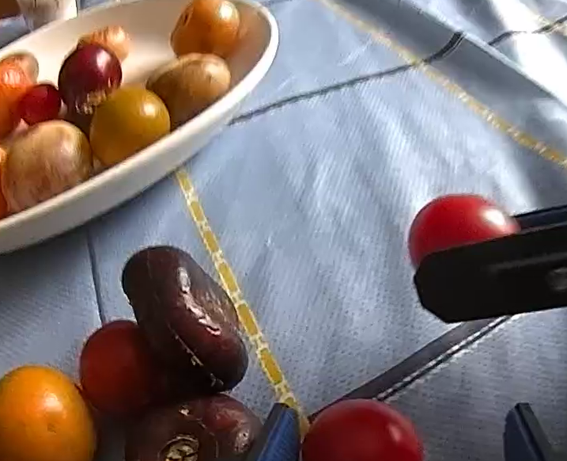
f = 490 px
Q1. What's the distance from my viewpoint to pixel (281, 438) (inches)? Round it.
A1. 4 inches

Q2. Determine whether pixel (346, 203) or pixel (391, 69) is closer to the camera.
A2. Pixel (346, 203)

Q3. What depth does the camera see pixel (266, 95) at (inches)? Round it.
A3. 11 inches

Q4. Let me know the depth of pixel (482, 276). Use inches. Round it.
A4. 4 inches

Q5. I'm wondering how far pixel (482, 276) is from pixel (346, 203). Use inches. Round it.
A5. 4 inches

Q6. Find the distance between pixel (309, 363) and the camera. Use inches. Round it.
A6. 6 inches

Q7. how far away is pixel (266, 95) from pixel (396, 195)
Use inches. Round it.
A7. 4 inches

